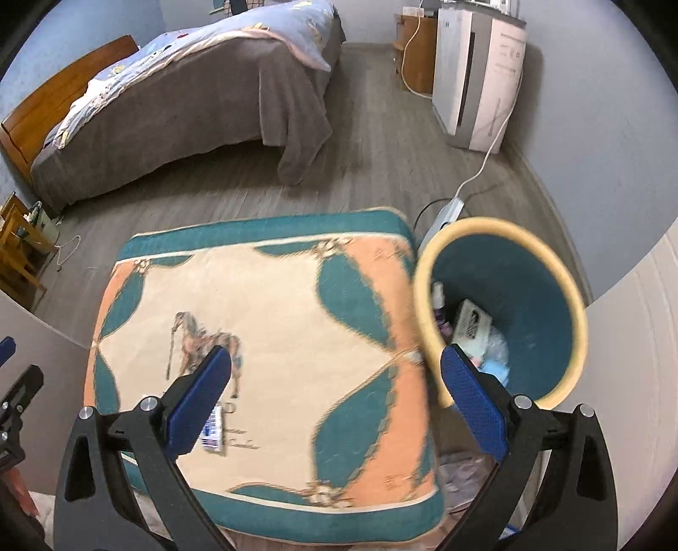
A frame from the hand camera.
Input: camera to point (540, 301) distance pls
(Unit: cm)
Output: It's roughly 31.0 centimetres from the lens.
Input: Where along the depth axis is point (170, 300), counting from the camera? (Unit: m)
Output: Maybe 0.328 metres.
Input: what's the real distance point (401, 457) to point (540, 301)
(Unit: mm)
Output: Just about 305 millimetres.
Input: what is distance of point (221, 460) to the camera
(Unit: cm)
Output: 21.6 centimetres.
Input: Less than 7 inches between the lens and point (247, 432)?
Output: no
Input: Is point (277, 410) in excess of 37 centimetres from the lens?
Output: no
